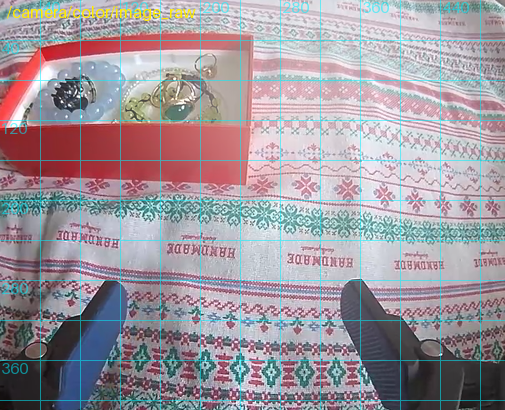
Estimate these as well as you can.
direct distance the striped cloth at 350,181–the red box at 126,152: 14.5 cm
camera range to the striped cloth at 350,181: 20.7 cm
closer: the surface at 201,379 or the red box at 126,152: the surface at 201,379
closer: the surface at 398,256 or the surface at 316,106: the surface at 398,256
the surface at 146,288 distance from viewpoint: 17.4 cm
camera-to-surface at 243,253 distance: 18.3 cm
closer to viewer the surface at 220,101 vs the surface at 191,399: the surface at 191,399
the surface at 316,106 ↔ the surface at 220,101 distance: 8.9 cm
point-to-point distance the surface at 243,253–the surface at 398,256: 10.0 cm
